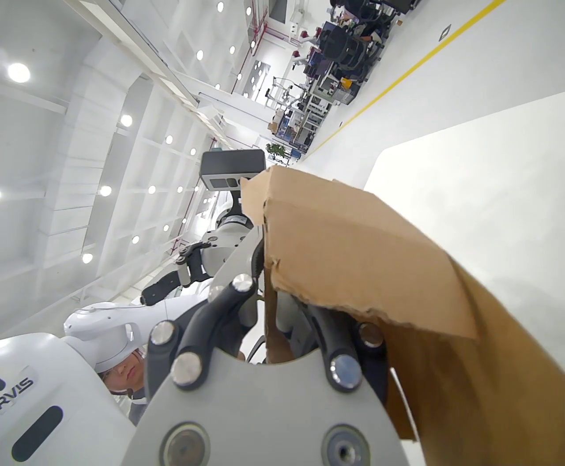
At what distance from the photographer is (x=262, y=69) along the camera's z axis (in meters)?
6.183

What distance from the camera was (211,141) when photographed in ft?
23.450

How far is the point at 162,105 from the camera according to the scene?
4706 millimetres

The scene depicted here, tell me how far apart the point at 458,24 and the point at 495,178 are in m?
2.148

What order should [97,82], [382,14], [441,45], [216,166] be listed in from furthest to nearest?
[97,82], [382,14], [441,45], [216,166]

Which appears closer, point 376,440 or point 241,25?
point 376,440

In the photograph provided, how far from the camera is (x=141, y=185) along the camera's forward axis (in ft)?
16.312

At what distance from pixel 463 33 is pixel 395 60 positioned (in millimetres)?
1157

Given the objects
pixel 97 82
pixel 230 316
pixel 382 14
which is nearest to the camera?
pixel 230 316

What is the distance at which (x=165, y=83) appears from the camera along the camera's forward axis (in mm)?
4297

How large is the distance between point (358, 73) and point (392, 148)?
11.214 ft

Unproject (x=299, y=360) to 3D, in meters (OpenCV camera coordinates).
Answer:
(0.006, 0.042, 0.061)

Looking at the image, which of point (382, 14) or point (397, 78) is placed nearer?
point (397, 78)

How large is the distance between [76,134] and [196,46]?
10.577 ft

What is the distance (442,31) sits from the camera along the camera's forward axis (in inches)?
62.78

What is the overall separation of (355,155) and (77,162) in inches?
182.64

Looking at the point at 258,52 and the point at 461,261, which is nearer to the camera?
the point at 461,261

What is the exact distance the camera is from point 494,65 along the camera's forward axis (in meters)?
1.021

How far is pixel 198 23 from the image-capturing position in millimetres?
4301

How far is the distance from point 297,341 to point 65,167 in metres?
5.019

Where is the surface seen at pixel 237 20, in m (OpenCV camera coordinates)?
(-1.097, -5.390, 5.348)

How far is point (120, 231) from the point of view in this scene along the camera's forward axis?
476.4 centimetres

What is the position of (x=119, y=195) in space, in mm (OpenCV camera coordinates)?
(-3472, -541, 4431)
